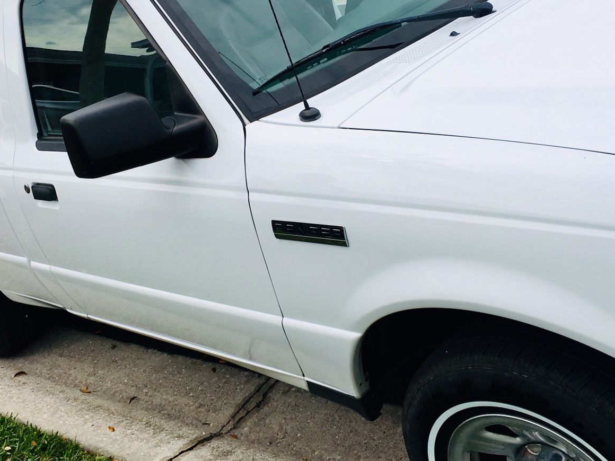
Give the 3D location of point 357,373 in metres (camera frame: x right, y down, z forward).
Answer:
(0.15, 0.43, 2.51)

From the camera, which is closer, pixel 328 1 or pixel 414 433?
pixel 414 433

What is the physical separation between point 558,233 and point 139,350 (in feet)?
9.74

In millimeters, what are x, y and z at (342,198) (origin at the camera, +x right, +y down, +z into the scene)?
(92, -85, 2176)

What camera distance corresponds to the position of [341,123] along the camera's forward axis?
2.24 metres

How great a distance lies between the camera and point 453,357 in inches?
85.9

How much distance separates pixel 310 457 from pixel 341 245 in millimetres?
1331

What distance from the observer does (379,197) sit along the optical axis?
2095mm

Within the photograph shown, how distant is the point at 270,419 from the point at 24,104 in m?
1.65

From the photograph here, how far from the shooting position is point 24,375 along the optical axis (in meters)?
4.39

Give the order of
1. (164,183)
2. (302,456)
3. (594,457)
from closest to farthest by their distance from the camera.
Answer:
(594,457) → (164,183) → (302,456)

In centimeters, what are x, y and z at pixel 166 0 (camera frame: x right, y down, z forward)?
(-45, -73, 258)

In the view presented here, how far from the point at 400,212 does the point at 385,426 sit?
150 centimetres

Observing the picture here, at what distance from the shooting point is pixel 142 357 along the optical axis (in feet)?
14.0

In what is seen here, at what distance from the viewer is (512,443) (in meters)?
2.27

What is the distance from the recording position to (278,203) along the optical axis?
2334mm

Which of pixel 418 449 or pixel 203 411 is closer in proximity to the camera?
pixel 418 449

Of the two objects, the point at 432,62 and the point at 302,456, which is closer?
the point at 432,62

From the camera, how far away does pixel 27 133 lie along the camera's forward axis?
127 inches

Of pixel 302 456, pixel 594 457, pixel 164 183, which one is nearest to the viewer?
pixel 594 457

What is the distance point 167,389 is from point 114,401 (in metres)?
0.26

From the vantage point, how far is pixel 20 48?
319 cm

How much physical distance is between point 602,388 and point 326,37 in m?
1.37
